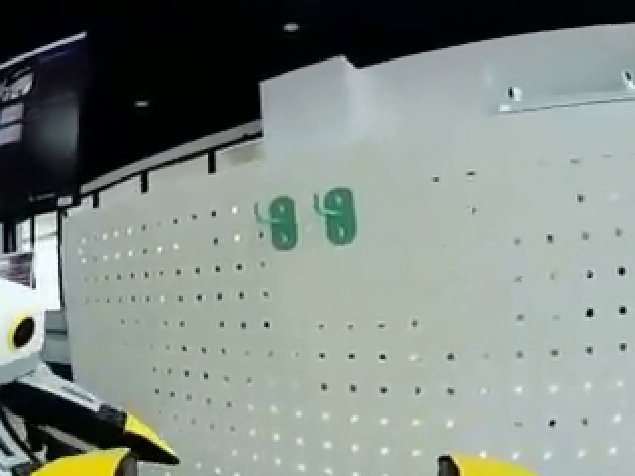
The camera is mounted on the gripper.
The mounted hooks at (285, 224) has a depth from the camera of 35.6 cm.
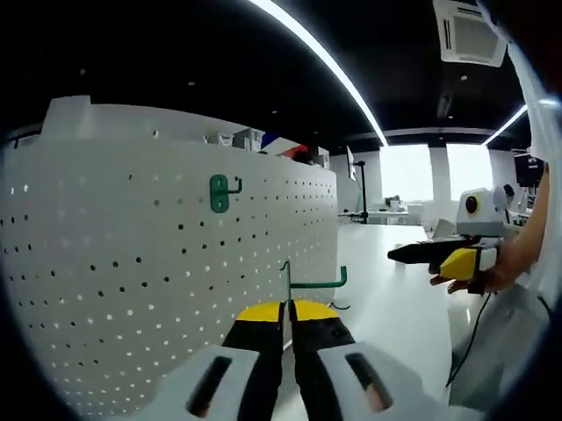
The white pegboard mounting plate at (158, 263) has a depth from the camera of 14.8 cm.
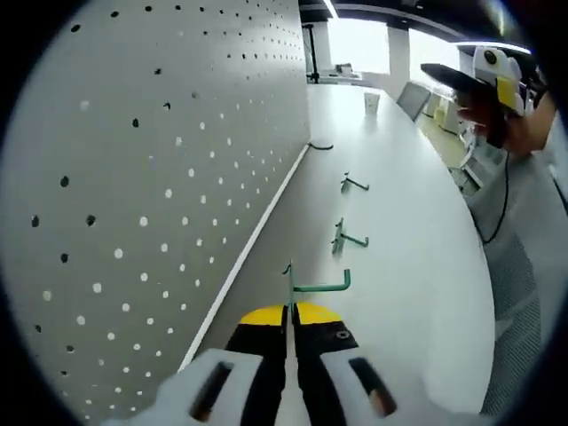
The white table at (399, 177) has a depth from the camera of 30.2 cm.
